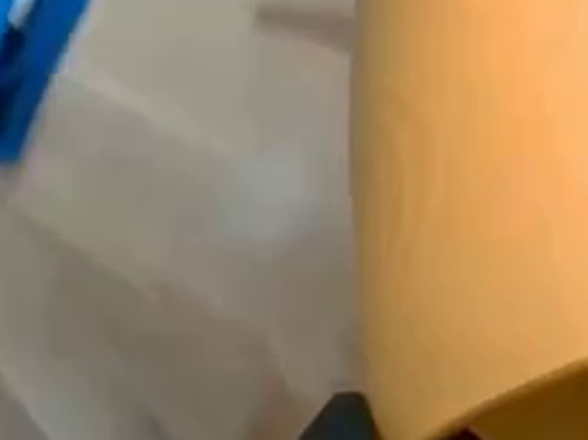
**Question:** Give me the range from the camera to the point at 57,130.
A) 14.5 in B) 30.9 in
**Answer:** A)

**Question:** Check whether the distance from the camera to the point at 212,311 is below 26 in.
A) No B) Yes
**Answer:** B)

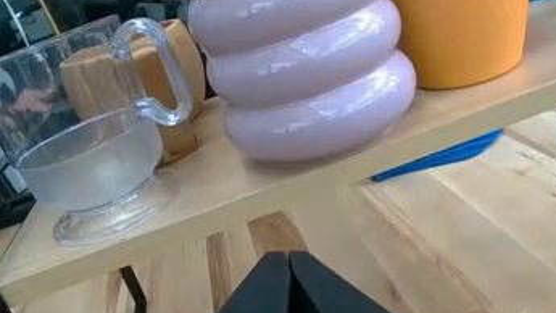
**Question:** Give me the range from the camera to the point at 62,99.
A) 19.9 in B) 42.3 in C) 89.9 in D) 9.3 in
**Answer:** D)

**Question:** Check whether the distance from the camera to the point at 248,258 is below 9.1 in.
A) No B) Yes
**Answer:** A)

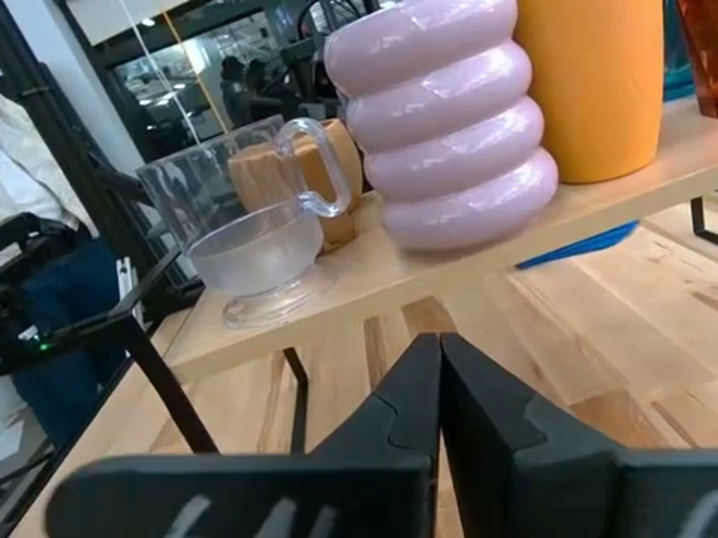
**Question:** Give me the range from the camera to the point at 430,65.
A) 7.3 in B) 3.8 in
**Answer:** A)

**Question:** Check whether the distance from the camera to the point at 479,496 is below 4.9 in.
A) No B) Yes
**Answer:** B)

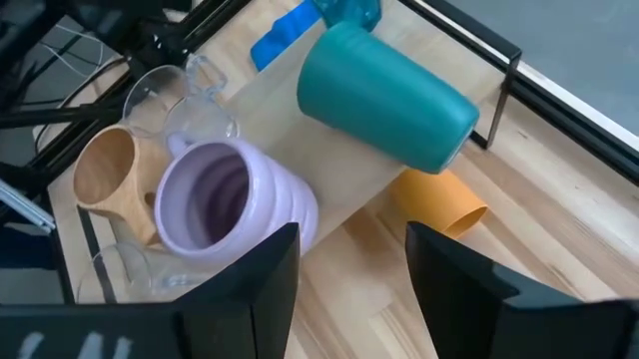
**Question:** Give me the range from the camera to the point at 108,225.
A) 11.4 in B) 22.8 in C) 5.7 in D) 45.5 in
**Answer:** B)

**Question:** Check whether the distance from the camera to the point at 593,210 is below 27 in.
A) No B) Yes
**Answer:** B)

